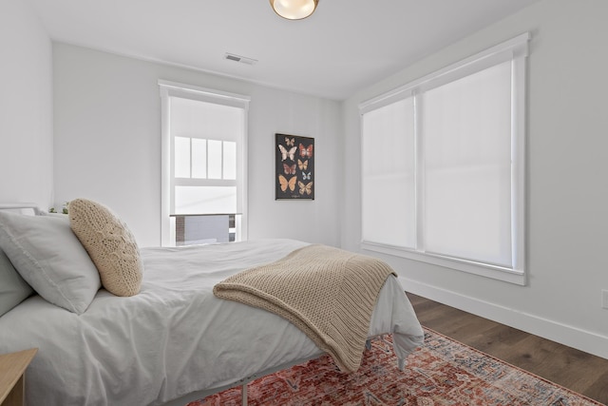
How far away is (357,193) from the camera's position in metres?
4.33

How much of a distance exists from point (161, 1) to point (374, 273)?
2.55m

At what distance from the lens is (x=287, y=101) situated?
4141mm

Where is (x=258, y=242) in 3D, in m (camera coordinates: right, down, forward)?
(-0.40, 0.35, 2.59)

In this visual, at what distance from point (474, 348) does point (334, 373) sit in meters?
1.10

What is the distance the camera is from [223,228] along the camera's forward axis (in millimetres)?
3742

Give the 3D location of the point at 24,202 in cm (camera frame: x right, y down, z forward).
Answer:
(-192, -1, 203)

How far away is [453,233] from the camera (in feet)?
9.89

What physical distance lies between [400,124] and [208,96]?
2.34 m

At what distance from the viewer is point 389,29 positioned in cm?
271

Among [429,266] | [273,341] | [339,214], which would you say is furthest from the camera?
[339,214]

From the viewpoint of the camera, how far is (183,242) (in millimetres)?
3518

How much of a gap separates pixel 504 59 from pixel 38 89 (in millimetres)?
3887

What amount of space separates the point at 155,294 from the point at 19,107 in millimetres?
1751

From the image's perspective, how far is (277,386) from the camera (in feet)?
5.57

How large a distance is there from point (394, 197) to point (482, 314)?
1.55 m

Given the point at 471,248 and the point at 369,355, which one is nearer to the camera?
the point at 369,355

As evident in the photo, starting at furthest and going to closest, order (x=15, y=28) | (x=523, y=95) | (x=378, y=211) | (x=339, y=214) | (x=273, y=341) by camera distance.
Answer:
(x=339, y=214) > (x=378, y=211) > (x=523, y=95) > (x=15, y=28) > (x=273, y=341)

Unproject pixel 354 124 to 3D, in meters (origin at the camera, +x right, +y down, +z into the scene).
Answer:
(0.75, -1.16, 4.36)

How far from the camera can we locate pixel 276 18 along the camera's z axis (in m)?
2.52

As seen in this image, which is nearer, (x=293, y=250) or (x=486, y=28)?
(x=293, y=250)

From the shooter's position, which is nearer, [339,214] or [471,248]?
[471,248]

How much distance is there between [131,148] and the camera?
318 cm
